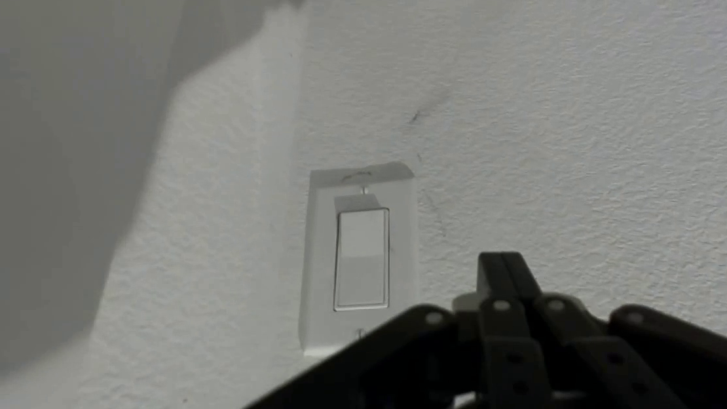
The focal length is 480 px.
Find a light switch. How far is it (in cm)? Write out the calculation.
Location: (363, 253)
Edge pixels: (336, 259), (388, 259)
Size in pixels = 388 − 336 = 52 px
True size ≈ 3.3 cm
Depth = focal length × true size ÷ size in pixels = 480 × 3.3 ÷ 52 = 30.5 cm
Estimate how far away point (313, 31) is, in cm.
39.4
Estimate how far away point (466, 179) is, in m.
0.312
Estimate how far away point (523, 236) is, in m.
0.288
